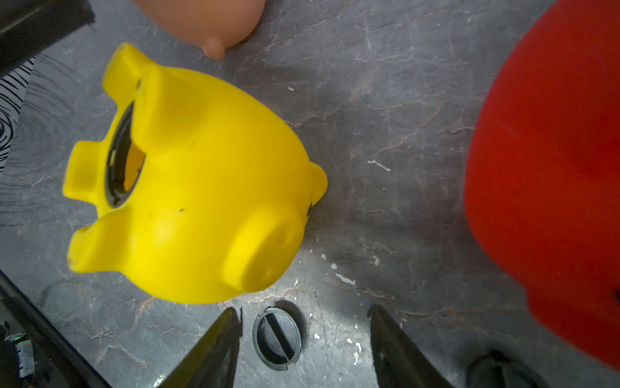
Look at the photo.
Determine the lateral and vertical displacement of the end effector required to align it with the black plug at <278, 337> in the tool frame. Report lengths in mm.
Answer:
Left: 19mm and down: 66mm.
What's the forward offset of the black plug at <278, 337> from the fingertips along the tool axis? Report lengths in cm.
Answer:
~3.3cm.
